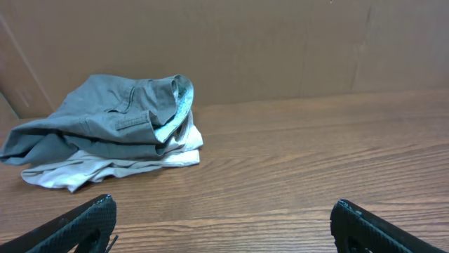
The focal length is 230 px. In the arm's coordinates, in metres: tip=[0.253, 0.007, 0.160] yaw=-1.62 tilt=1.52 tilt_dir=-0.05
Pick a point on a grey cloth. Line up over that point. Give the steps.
Grey cloth: at (117, 118)
Where the gripper would land: below the image
Offset right in the image: about -0.163 m
Offset up in the image: about 0.232 m
Image right, in the arm's axes = (cos(yaw), sin(yaw)) = (cos(-1.62), sin(-1.62)) = (-0.049, -0.999)
Image up, in the arm's axes = (-sin(yaw), cos(yaw)) = (0.999, -0.049)
Move = offset right * image right + offset up * image up = -0.163 * (-0.049, -0.999) + 0.232 * (0.999, -0.049) = (0.240, 0.151) m
Goal = tip + move = (0.253, 0.007) + (0.240, 0.151) = (0.493, 0.158) m
Distance to move = sqrt(0.240^2 + 0.151^2) = 0.284 m
Lined up already (within 0.02 m)? 0.284 >= 0.02, so no
